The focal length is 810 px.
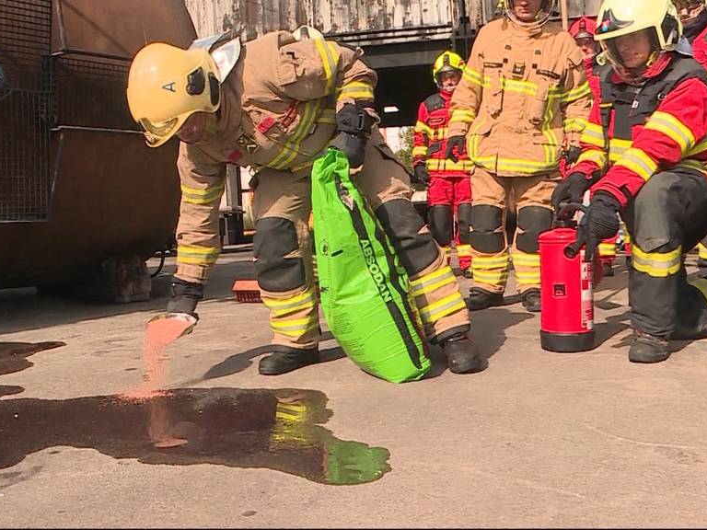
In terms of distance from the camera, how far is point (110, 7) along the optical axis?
5861 millimetres

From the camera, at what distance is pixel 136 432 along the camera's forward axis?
110 inches

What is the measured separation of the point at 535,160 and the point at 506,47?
0.76m

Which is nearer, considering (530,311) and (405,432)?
(405,432)

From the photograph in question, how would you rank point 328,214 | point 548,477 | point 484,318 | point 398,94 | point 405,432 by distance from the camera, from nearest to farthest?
1. point 548,477
2. point 405,432
3. point 328,214
4. point 484,318
5. point 398,94

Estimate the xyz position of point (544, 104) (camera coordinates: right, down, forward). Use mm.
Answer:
(1172, -986, 5036)

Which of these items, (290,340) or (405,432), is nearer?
(405,432)

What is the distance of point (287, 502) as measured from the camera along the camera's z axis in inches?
82.0

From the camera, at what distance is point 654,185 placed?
3.55 metres

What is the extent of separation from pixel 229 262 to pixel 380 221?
23.3 ft

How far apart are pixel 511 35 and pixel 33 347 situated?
3460mm

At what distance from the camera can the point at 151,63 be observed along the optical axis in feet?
10.3

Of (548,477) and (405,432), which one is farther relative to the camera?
(405,432)

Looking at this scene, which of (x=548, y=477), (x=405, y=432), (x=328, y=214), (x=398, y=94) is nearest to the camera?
(x=548, y=477)

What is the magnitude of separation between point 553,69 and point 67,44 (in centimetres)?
323

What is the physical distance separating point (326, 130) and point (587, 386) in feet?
5.19

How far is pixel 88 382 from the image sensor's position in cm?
365

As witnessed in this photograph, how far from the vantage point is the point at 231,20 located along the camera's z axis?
13520 millimetres

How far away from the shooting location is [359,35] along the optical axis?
42.6 feet

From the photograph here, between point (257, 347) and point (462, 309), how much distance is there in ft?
4.18

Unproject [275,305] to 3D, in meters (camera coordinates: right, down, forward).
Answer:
(-0.36, 0.19, 3.77)

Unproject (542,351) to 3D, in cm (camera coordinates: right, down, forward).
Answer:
(89, 41, 384)

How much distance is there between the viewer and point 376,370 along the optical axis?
337cm
